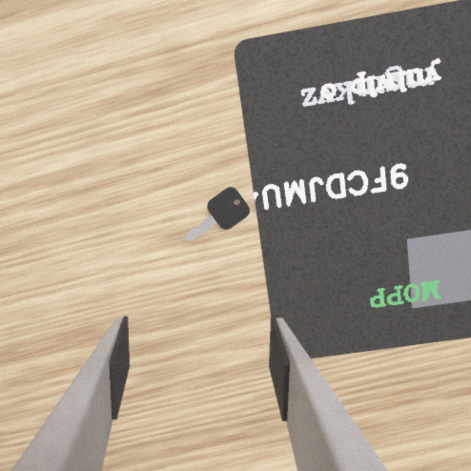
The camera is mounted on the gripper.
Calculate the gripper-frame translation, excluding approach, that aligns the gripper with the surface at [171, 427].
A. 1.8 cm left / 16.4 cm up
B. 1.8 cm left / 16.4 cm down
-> B.
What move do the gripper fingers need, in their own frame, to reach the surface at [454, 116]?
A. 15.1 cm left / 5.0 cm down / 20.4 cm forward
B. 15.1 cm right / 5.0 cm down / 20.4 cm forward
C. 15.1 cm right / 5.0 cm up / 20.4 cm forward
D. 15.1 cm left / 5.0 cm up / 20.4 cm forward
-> C.
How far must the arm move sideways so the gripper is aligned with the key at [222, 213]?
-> 1.5 cm right.
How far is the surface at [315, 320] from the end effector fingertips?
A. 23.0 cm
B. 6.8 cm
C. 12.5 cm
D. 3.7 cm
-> A.
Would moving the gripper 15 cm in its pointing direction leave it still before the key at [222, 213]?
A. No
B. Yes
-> B.
